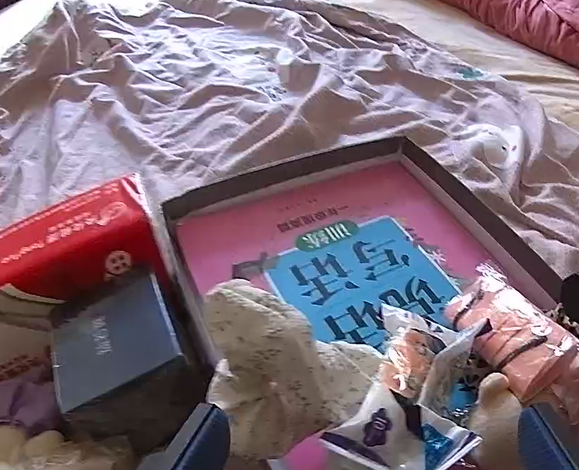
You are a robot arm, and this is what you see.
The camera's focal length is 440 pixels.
the spot at pixel [560, 256]-to-spot at pixel [448, 46] depth gap	0.379 metres
the spot at pixel [367, 256] vs the spot at pixel [406, 23] nearer	the spot at pixel [367, 256]
distance from the spot at pixel [560, 256] to the spot at pixel [530, 327]	0.121 metres
estimated 3D distance, the spot at pixel [367, 256] to the spot at pixel [463, 215]	0.093 metres
3D distance between the spot at pixel [437, 399] and the spot at pixel [406, 23]	0.739 metres
farther of the spot at pixel [437, 399] and the spot at pixel [463, 215]	the spot at pixel [463, 215]
distance camera to the spot at pixel [530, 327]	0.207 metres
